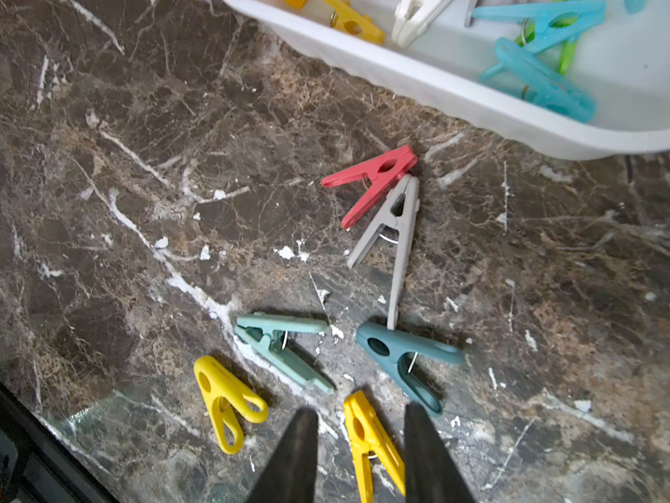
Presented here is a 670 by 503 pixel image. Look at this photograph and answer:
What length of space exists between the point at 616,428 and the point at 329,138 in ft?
0.677

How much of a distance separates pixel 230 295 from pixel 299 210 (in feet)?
0.238

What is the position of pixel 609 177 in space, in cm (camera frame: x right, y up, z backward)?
(13.5, 3.4, -15.4)

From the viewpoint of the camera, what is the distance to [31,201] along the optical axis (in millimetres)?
307

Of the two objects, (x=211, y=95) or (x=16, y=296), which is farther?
(x=16, y=296)

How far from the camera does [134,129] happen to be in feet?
0.866

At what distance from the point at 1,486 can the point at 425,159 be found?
16.06 inches

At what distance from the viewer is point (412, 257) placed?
19.0cm

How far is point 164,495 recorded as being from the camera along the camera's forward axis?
257mm

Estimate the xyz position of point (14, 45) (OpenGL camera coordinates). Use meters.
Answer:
(-0.286, 0.173, -0.314)

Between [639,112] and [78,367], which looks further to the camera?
[78,367]

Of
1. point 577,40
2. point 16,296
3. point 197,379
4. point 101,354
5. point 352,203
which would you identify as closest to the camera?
point 577,40

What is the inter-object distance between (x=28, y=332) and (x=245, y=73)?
0.910ft

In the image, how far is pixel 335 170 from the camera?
0.206 metres

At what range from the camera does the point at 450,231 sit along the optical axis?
182mm

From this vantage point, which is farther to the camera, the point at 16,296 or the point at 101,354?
the point at 16,296

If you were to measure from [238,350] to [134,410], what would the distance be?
102 millimetres

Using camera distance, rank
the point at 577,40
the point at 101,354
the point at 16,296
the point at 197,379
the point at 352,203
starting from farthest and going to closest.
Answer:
1. the point at 16,296
2. the point at 101,354
3. the point at 197,379
4. the point at 352,203
5. the point at 577,40

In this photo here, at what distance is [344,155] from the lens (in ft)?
0.668

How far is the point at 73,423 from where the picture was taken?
29.0 cm

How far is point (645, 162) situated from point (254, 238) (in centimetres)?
21.8

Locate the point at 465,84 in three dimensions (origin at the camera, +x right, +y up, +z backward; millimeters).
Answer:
(48, 57, -117)

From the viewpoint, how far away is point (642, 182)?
0.491ft
